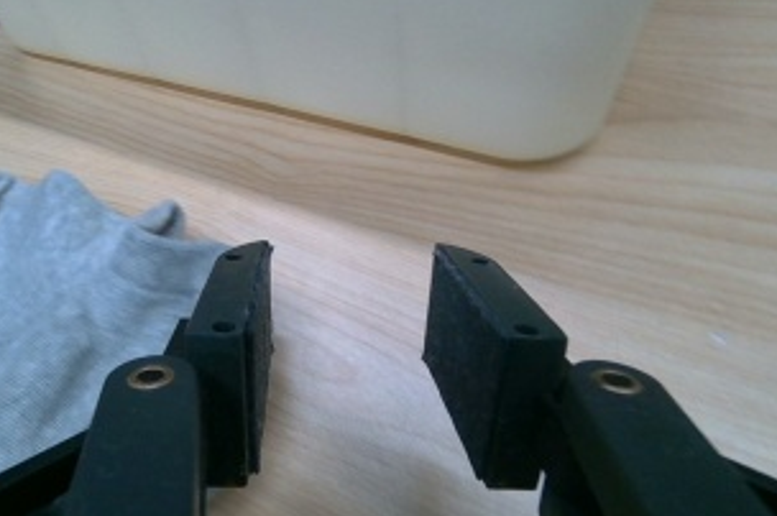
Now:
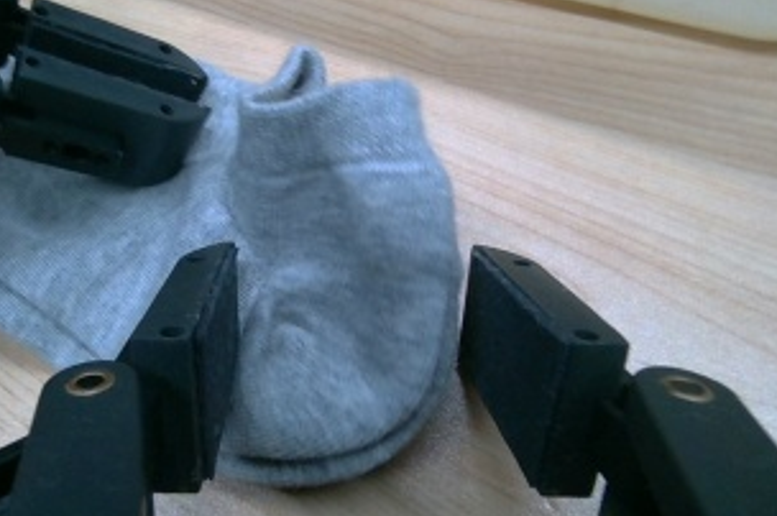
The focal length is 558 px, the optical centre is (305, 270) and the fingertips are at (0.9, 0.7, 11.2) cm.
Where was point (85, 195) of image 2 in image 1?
out of view
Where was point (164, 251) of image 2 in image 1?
[22, 344]
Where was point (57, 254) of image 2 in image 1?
out of view
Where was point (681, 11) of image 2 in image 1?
[449, 138]
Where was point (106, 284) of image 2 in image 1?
out of view
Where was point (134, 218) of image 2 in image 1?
[3, 325]
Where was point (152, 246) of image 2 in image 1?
[15, 343]
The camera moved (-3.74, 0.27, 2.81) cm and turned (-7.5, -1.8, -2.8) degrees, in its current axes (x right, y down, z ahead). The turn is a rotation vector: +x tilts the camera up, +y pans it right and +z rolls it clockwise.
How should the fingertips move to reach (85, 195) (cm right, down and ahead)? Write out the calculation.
In image 1: out of view, so can't triangulate
Depth ≈ 13.4 cm
Right of the camera = (x - centre x) × depth / focal length = (85 - 305) × 13.4 / 558 = -5.3 cm
Down from the camera = (y - centre y) × depth / focal length = (195 - 270) × 13.4 / 558 = -1.8 cm
Offset = (right, down, depth) - fingertips = (-5.3, -1.8, 13.4) - (0.9, 0.7, 11.2) = (-6.2, -2.5, 2.2) cm
Between the fingers? no
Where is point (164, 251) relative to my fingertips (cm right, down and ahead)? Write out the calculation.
In image 1: (22, 344)
Lens distortion: small
Without the rotation = (22, 344) rotated by (7.5, 1.8, 2.8) degrees = (44, 257)
Shift in x = 44 - 164 = -120 px
Pixels from centre = 44 - 305 = -261 px
Depth = (focal length × move right - pixels from centre × move ahead) / shift = (558 × (-3.74) - (-261) × 2.81) / (-120) = (-2086.92 - (-733.41)) / (-120) = -1353.51 / (-120) = 11.3 cm
Right of the camera = (x - centre x) × depth / focal length = (164 - 305) × 11.3 / 558 = -2.9 cm
Down from the camera = (y - centre y) × depth / focal length = (251 - 270) × 11.3 / 558 = -0.4 cm
Offset = (right, down, depth) - fingertips = (-2.9, -0.4, 11.3) - (0.9, 0.7, 11.2) = (-3.8, -1.1, 0.1) cm
Between the fingers? maybe
